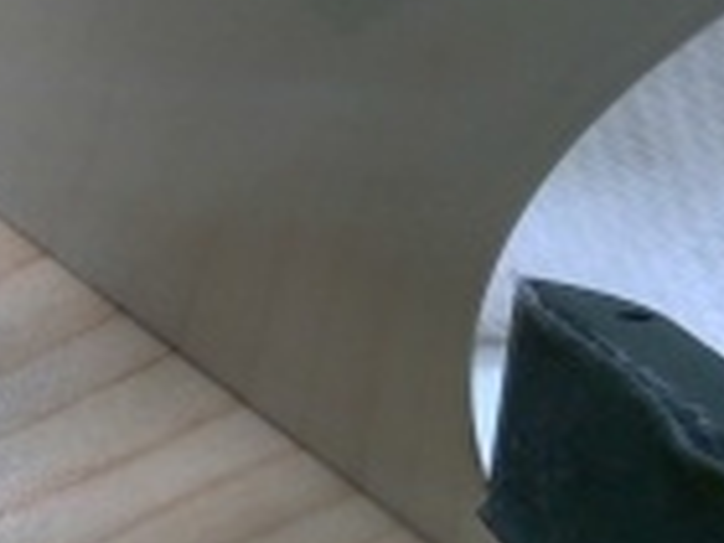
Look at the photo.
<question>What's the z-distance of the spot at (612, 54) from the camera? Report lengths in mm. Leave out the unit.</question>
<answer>70</answer>
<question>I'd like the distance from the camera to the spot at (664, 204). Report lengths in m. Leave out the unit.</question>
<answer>0.150</answer>
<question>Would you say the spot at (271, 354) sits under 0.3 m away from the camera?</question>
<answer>Yes.</answer>
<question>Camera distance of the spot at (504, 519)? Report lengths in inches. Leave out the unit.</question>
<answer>3.9</answer>
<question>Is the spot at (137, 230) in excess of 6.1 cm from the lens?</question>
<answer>Yes.</answer>
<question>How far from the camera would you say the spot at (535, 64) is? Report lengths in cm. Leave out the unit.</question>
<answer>7.3</answer>
